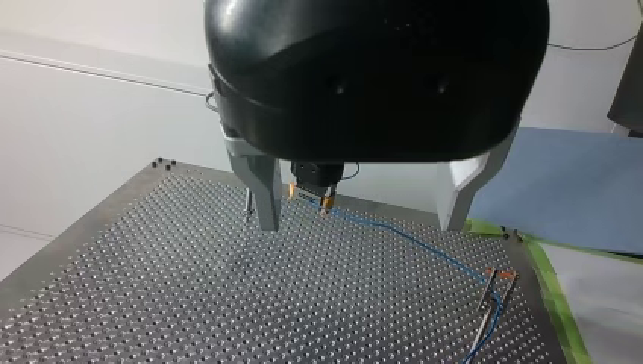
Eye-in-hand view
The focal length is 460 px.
The camera depth at the spot at x=149, y=25 is 1.58 metres.
The z-distance from the camera to the spot at x=176, y=163 is 1.03 metres.
From the lens, the spot at x=616, y=331 is about 0.76 metres away.
The direct distance between the spot at x=23, y=147 and the spot at x=152, y=116 works out to 0.53 metres.
As the crow flies, the spot at x=232, y=232 to the spot at x=176, y=163 is 0.30 metres.
